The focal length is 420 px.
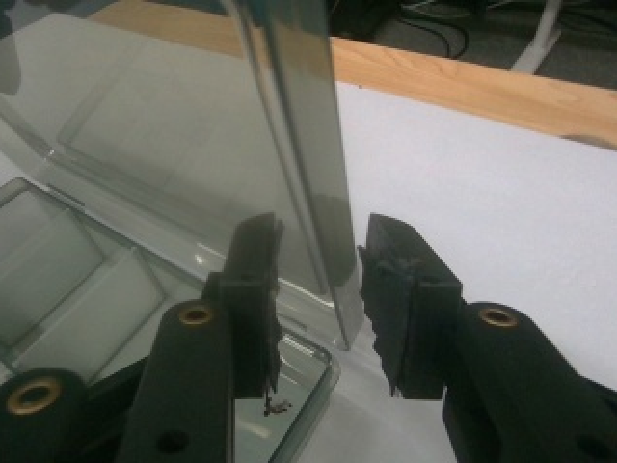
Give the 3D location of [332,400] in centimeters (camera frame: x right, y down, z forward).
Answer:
(0.9, 6.8, 16.9)

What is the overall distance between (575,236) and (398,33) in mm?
1636

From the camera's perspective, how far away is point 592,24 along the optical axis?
153.9 cm

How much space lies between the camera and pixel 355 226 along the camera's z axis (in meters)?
0.225

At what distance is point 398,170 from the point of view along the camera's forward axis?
0.821 ft

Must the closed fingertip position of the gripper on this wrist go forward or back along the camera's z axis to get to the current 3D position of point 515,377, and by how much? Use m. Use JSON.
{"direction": "back", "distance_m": 0.054}

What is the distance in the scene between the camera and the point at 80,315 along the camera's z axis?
6.26 inches

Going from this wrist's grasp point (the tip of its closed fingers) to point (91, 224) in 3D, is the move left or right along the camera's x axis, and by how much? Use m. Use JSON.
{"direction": "left", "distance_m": 0.103}

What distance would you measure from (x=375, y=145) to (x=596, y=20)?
69.00 inches

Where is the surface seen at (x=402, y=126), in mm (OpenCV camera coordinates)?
(60, -68, 276)

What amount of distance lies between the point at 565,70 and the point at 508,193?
4.759 feet

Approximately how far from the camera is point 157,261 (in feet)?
0.575

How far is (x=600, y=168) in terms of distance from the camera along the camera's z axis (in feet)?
0.781

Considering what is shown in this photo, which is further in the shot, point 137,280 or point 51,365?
point 137,280

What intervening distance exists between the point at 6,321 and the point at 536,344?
212 mm

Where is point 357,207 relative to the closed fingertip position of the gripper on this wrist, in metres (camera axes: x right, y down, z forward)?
(0.026, -0.020, 0.122)

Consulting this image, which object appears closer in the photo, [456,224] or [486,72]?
[456,224]

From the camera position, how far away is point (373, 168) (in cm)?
25.3

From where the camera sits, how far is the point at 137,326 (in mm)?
192

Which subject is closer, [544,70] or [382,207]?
[382,207]

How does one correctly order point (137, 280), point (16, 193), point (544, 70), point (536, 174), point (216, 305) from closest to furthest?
point (216, 305), point (137, 280), point (16, 193), point (536, 174), point (544, 70)

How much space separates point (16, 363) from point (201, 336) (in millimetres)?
123

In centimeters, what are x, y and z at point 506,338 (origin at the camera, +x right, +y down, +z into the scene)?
(3.0, 1.7, 6.7)

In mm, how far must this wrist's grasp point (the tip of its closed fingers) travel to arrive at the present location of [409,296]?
41

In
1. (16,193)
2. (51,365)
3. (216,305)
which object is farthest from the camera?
(16,193)

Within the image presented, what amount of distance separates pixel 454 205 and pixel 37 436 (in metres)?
0.216

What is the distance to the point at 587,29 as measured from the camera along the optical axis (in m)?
1.521
